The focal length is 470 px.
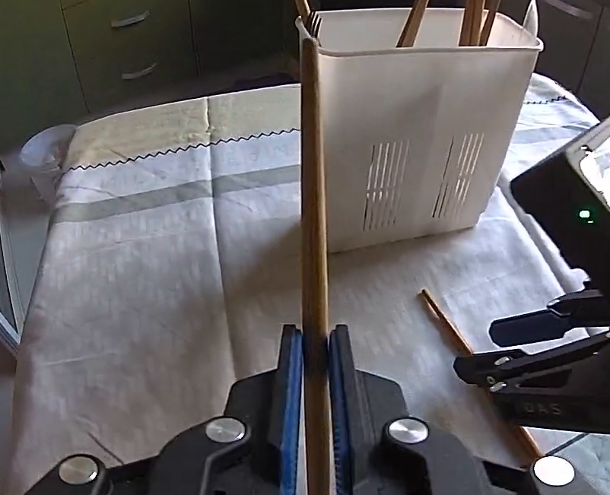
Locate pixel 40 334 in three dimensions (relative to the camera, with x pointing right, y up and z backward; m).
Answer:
(-0.184, -0.062, -0.285)

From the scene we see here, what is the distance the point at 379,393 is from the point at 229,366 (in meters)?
0.196

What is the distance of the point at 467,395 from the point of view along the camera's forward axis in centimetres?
25.9

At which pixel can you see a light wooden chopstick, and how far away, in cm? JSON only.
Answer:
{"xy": [313, 215], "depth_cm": 14.2}

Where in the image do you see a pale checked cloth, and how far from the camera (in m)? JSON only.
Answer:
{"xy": [165, 276], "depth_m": 0.320}

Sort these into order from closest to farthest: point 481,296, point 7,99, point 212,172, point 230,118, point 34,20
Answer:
point 481,296 → point 212,172 → point 230,118 → point 34,20 → point 7,99

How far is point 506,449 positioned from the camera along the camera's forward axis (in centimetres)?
23.4

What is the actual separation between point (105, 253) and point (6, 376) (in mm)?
951

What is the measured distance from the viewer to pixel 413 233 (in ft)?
1.107

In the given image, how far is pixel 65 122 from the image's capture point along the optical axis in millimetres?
1570

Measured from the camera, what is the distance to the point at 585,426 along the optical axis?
14.3cm

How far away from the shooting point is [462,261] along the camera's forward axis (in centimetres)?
32.7

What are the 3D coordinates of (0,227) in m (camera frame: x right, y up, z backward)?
(-0.973, 0.052, -1.267)

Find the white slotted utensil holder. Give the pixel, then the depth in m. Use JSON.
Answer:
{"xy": [420, 124], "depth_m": 0.259}

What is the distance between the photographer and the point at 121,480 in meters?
0.071

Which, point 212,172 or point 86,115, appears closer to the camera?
point 212,172

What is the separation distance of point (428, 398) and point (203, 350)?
0.139 meters

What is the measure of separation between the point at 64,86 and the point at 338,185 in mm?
1581

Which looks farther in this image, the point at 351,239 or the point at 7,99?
the point at 7,99

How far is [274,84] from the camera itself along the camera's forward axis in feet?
5.923
